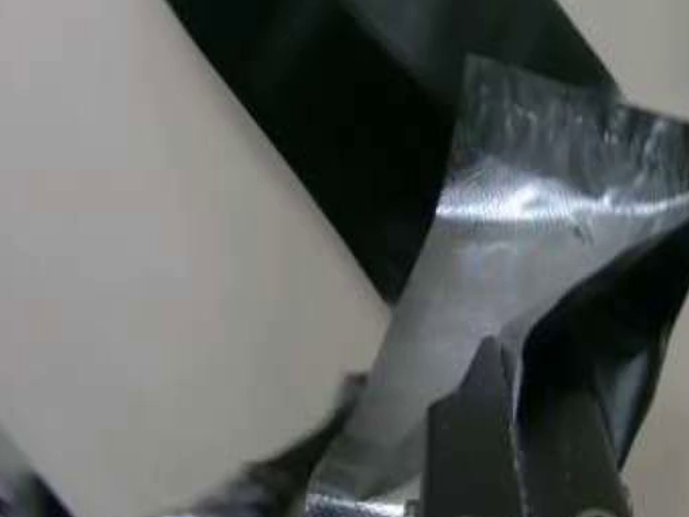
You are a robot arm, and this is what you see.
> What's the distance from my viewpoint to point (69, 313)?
27.3 inches
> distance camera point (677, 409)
20.9 inches
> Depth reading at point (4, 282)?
27.7 inches
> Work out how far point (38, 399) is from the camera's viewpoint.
29.6 inches
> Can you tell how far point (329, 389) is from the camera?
24.9 inches
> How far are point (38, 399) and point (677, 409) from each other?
25.6 inches
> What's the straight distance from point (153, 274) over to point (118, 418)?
6.2 inches
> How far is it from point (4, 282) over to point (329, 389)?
13.0 inches
